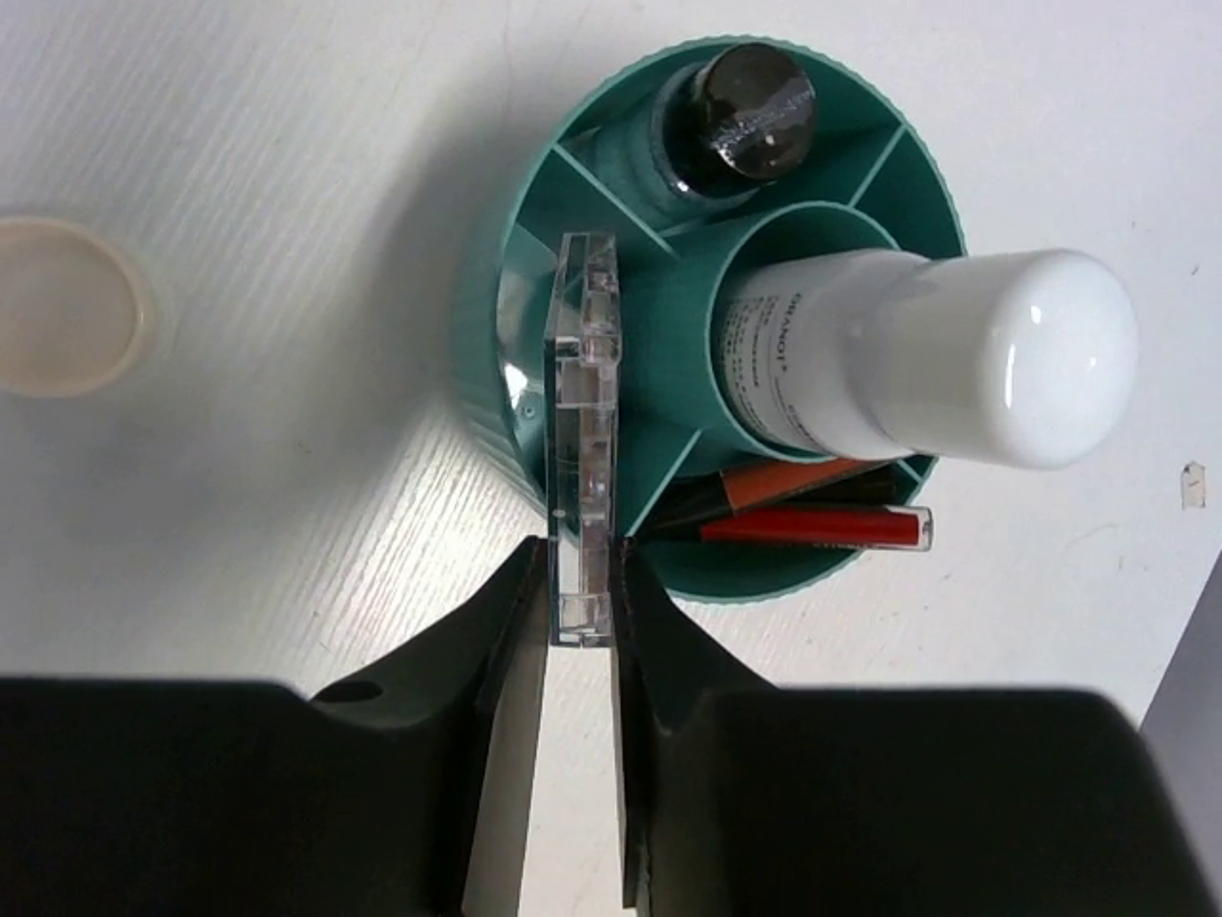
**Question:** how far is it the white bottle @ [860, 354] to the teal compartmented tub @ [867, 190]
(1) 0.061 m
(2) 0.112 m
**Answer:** 2

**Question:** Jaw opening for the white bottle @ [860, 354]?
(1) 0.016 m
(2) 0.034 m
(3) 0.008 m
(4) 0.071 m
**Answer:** 2

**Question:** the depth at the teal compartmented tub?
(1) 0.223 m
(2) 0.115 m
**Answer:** 1

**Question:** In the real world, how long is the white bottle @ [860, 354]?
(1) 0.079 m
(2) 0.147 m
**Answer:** 1

